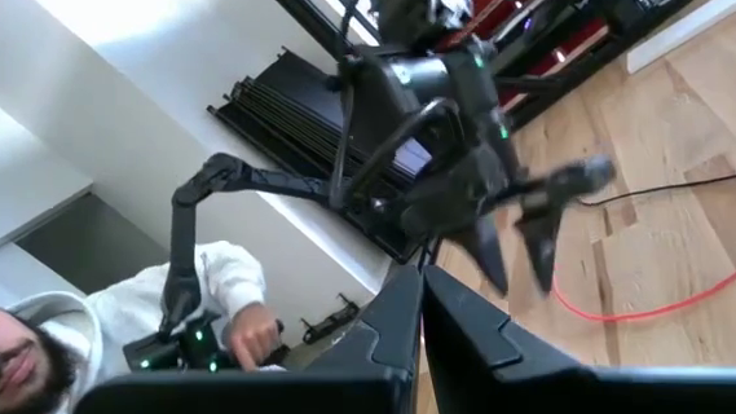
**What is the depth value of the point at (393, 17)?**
Around 0.325 metres

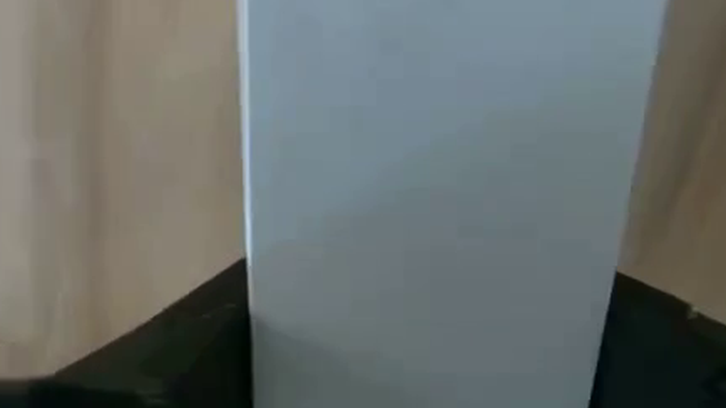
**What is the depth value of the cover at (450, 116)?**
Around 0.065 metres

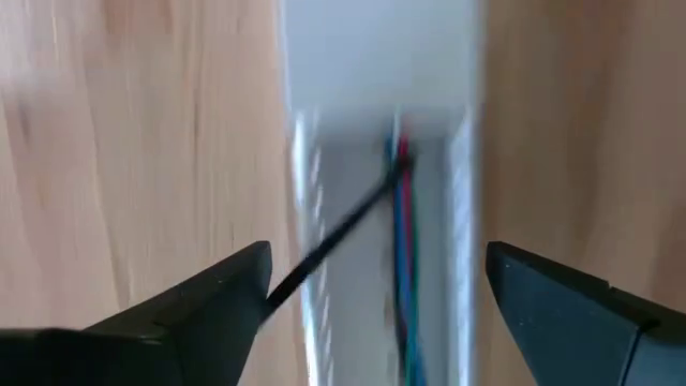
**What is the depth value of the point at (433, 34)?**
Around 0.142 metres

